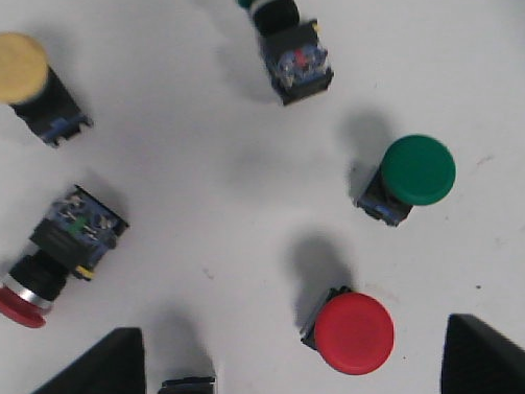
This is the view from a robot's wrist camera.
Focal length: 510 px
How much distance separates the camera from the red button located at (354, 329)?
About 248 mm

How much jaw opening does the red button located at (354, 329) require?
About 39 mm

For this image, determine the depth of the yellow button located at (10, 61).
About 252 mm

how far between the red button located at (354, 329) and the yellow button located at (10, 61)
About 212 mm

